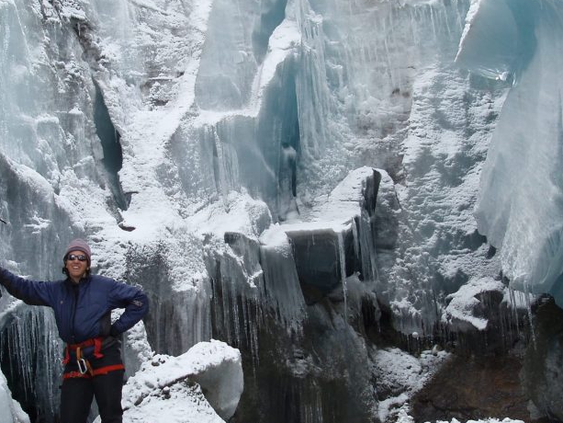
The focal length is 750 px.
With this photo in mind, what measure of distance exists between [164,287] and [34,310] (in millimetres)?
1445

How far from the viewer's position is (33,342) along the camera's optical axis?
257 inches

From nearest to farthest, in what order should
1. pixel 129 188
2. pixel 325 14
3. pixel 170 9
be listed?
pixel 129 188 < pixel 170 9 < pixel 325 14

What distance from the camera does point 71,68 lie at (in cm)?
814

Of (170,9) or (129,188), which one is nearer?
(129,188)

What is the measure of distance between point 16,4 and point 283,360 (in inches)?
203

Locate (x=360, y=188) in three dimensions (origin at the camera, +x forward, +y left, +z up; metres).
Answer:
(10.46, -1.07, 0.31)

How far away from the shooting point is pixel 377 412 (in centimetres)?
1016

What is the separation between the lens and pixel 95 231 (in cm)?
712

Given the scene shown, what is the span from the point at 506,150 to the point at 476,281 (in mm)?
1968

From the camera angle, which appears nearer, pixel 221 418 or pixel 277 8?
pixel 221 418

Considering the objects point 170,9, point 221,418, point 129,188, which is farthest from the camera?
point 170,9

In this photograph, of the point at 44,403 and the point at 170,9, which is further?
the point at 170,9

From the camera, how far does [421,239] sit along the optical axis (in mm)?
10811

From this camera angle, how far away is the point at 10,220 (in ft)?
20.6

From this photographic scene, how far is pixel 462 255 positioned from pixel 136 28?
5388 millimetres

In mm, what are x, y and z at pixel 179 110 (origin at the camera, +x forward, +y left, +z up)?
(9017, 1223, 1201)

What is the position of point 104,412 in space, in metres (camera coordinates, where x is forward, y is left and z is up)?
(4.72, 1.14, -1.30)

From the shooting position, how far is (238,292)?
28.3 ft

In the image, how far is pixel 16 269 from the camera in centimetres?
615

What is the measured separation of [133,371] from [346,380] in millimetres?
4198

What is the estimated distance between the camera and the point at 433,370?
1051 centimetres

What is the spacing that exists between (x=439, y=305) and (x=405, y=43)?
4.07 m
